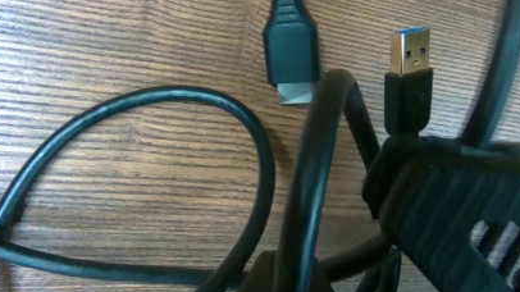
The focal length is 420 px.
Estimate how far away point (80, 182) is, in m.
0.145
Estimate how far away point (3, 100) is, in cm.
13.6
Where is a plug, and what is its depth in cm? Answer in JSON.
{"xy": [291, 30], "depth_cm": 16.0}
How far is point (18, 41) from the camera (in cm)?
13.6
